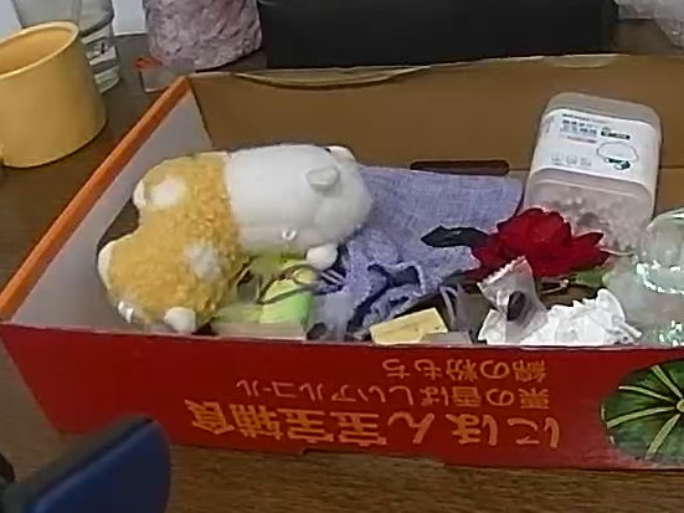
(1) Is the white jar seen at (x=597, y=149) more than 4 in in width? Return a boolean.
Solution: False
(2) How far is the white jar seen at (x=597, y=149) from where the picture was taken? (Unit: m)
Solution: Approx. 0.464 m
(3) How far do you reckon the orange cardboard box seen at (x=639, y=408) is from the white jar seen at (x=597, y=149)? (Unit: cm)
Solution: Approx. 17.3 cm
